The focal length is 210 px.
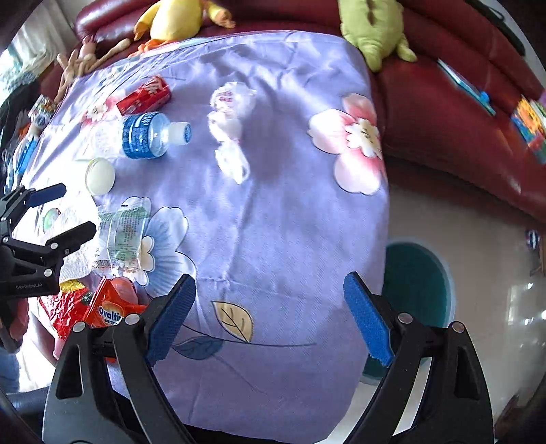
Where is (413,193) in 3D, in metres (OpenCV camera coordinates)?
(0.625, -0.116, 0.755)

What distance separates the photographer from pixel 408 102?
1.278ft

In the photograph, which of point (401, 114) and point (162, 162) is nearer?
point (162, 162)

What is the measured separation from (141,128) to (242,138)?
13.1cm

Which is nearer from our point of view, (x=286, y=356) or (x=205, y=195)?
(x=286, y=356)

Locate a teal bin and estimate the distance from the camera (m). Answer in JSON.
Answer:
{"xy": [419, 283], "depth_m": 0.310}

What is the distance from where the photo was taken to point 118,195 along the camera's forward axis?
241 mm

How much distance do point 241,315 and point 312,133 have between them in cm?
23.0

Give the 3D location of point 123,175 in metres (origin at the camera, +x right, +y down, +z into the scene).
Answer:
(-0.217, -0.066, 0.251)

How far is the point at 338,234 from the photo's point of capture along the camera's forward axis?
0.209m

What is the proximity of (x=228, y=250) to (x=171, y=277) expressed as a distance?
0.071 meters

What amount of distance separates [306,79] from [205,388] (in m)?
0.434

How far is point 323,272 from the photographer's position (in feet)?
0.647

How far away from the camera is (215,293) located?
0.198 m

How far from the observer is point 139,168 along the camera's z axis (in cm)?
25.2

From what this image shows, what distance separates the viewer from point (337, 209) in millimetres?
219

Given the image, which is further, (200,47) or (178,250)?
(200,47)

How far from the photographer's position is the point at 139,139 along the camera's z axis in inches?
8.09
